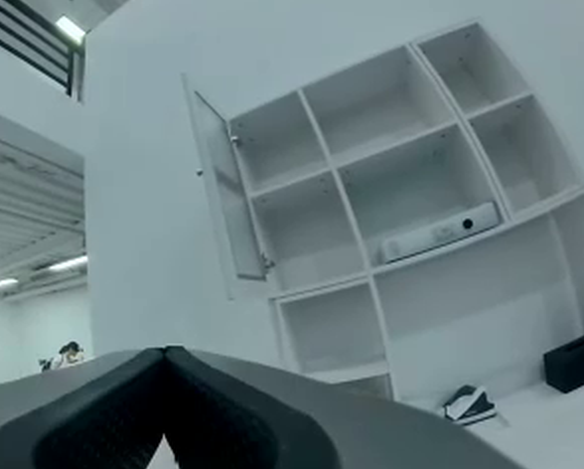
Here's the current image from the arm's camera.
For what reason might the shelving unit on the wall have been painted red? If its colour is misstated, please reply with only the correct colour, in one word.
White
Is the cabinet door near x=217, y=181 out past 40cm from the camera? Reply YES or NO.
YES
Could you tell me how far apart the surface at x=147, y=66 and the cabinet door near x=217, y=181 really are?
139cm
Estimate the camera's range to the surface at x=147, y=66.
154cm
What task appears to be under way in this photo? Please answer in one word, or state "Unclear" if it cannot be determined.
Unclear
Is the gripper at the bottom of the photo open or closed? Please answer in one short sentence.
The gripper appears to be closed, with its fingertips meeting.
